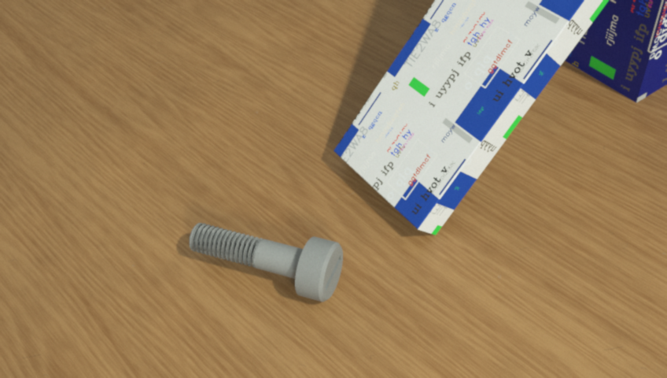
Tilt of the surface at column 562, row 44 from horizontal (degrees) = 90
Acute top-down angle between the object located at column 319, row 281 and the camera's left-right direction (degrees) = 21
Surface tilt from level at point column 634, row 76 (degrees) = 90
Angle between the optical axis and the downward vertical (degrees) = 45
